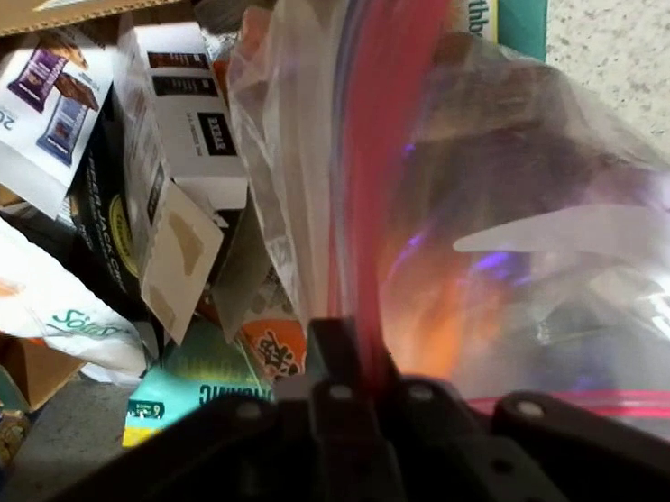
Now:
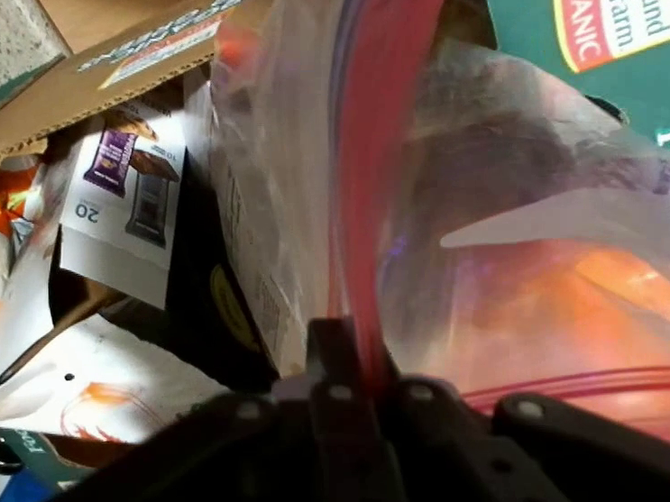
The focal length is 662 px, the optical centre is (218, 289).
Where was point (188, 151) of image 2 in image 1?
[113, 86]
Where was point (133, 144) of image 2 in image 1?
[61, 67]
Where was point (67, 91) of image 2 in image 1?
[9, 3]
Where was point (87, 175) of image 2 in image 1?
[11, 85]
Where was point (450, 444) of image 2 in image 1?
on the gripper
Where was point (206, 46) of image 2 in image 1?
out of view
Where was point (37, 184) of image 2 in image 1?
out of view
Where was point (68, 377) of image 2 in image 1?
out of view
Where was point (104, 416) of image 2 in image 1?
out of view
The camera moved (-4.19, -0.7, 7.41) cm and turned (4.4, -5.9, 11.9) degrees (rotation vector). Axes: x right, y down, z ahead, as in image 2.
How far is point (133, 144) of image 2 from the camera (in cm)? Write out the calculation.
Match in image 1: (61, 67)
Lens distortion: small
Corrected for the turn = (61, 67) rotated by (-4.4, 5.9, -11.9) degrees = (98, 154)
Shift in x = 98 - 133 = -35 px
Pixels from centre = 98 - 218 = -120 px
Depth = (focal length * move right - pixels from centre * move ahead) / shift = (662 * (-4.19) - (-120) * 7.41) / (-35) = (-2773.78 - (-889.2)) / (-35) = -1884.58 / (-35) = 53.8 cm
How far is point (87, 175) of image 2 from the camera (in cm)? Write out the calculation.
Match in image 1: (11, 85)
Lens distortion: small
Corrected for the turn = (11, 85) rotated by (-4.4, 5.9, -11.9) degrees = (56, 182)
Shift in x = 56 - 87 = -31 px
Pixels from centre = 56 - 218 = -162 px
Depth = (focal length * move right - pixels from centre * move ahead) / shift = (662 * (-4.19) - (-162) * 7.41) / (-31) = (-2773.78 - (-1200.42)) / (-31) = -1573.36 / (-31) = 50.8 cm
